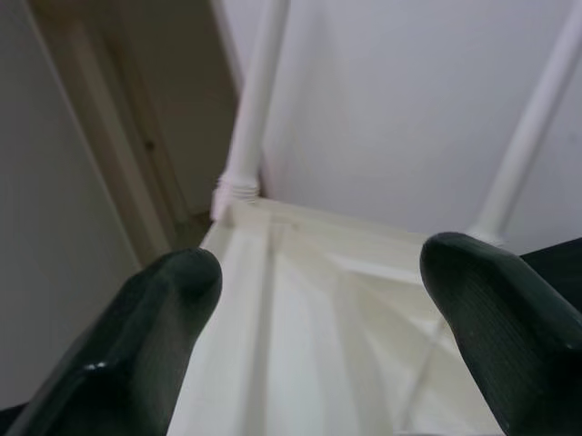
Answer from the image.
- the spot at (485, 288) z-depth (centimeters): 7
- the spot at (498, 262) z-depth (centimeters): 7
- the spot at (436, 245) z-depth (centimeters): 9
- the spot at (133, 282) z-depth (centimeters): 8
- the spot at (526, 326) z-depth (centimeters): 6
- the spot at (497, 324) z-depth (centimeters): 7
